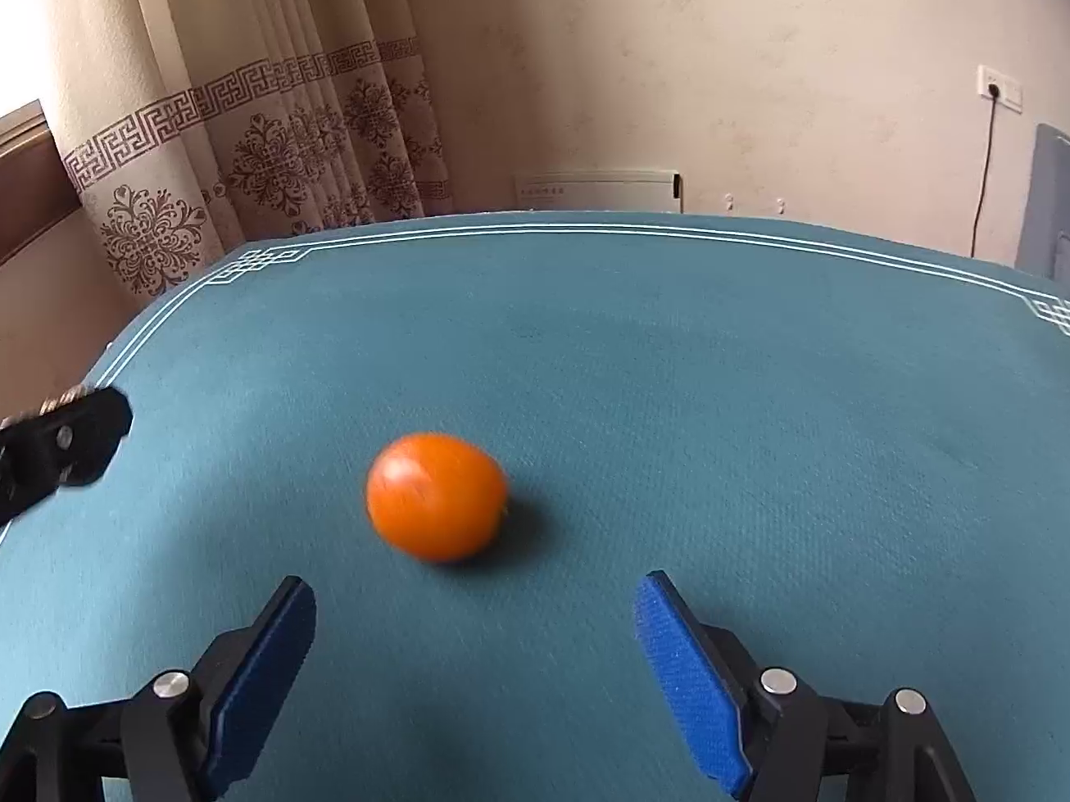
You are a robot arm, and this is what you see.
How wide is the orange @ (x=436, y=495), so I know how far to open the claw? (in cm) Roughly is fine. Close to 4 cm.
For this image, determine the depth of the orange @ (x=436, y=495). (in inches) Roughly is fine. 5 in or so.
